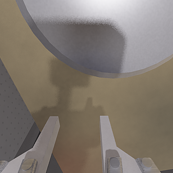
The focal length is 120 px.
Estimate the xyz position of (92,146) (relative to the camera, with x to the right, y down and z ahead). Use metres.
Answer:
(0.012, 0.113, 0.233)

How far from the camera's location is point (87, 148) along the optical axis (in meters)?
0.24

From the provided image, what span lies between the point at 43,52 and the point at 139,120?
0.589 ft

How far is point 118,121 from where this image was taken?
205 mm

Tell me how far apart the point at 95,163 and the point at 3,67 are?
1.414 feet

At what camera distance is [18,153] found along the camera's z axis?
5.547 feet

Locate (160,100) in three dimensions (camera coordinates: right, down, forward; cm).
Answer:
(11.7, 2.2, 18.5)

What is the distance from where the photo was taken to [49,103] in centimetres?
19.0

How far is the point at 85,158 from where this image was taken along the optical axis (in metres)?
0.25

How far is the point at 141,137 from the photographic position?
222 mm

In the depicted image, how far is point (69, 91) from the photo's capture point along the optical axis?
18.0 cm

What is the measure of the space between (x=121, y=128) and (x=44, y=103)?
13.5cm

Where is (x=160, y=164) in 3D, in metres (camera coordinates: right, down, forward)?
(0.162, 0.170, 0.258)

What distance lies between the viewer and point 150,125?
0.683 feet

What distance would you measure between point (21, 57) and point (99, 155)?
21.9 centimetres

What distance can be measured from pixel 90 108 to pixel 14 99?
39.3cm

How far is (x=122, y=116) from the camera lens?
0.656ft
